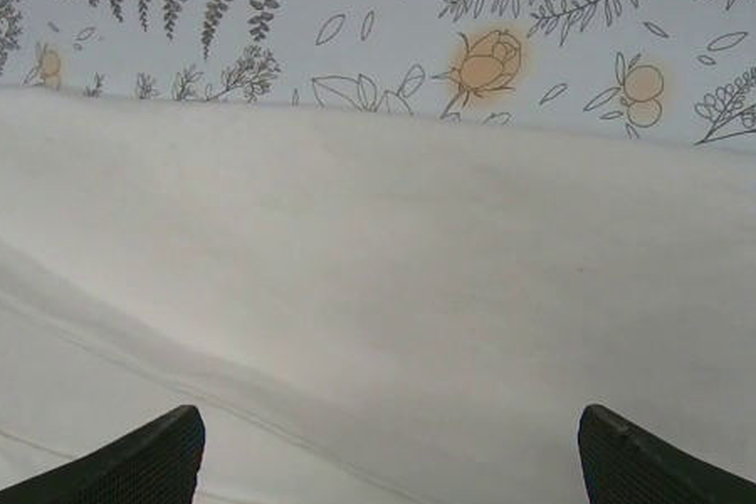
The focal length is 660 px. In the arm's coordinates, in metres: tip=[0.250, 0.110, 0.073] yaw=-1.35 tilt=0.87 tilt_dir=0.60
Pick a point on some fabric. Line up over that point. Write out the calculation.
Fabric: pixel (392, 309)
Spot straight below the gripper: (472, 380)
Offset right in the image ≈ -0.027 m
Offset up in the image ≈ 0.021 m
Image right, in the arm's axes = (cos(yaw), sin(yaw)) = (cos(-1.35), sin(-1.35)) = (0.219, -0.976)
Image up, in the arm's axes = (-sin(yaw), cos(yaw)) = (0.976, 0.219)
Move = offset right × image right + offset up × image up = -0.027 × (0.219, -0.976) + 0.021 × (0.976, 0.219) = (0.015, 0.031) m
New position = tip + move = (0.250, 0.110) + (0.015, 0.031) = (0.265, 0.141) m
Length of the move = √(0.015² + 0.031²) = 0.034 m
Lined up already (within 0.02 m)? 0.034 ≥ 0.02, so no
